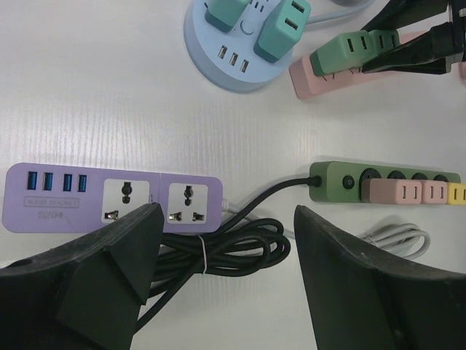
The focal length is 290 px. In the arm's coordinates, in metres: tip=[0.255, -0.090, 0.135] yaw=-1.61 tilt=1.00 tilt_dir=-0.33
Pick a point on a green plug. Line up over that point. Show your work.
Green plug: pixel (223, 14)
Going straight down, the gripper lands at: (183, 202)
Gap right in the picture ≈ 0.025 m
Gap up in the picture ≈ 0.155 m
Picture right, in the arm's axes = (cos(yaw), sin(yaw)) = (cos(-1.61), sin(-1.61)) = (-0.039, -0.999)
Picture up, in the arm's axes = (-sin(yaw), cos(yaw)) = (0.999, -0.039)
Move = gap right × picture right + gap up × picture up = 0.025 × (-0.039, -0.999) + 0.155 × (0.999, -0.039) = (0.154, -0.031) m
Target = tip + move = (0.255, -0.090) + (0.154, -0.031) = (0.409, -0.121) m
Distance to move = √(0.154² + (-0.031)²) = 0.157 m
Lined up to begin with (within 0.02 m)? 0.157 ≥ 0.02, so no
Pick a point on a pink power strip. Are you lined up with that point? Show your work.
Pink power strip: pixel (309, 85)
Going straight down, the gripper lands at: (183, 202)
Gap right in the picture ≈ 0.134 m
Gap up in the picture ≈ 0.121 m
Picture right, in the arm's axes = (cos(yaw), sin(yaw)) = (cos(-1.61), sin(-1.61)) = (-0.039, -0.999)
Picture up, in the arm's axes = (-sin(yaw), cos(yaw)) = (0.999, -0.039)
Move = gap right × picture right + gap up × picture up = 0.134 × (-0.039, -0.999) + 0.121 × (0.999, -0.039) = (0.116, -0.139) m
Target = tip + move = (0.255, -0.090) + (0.116, -0.139) = (0.371, -0.229) m
Distance to move = √(0.116² + (-0.139)²) = 0.181 m
Lined up (within 0.02 m)? 0.181 ≥ 0.02, so no
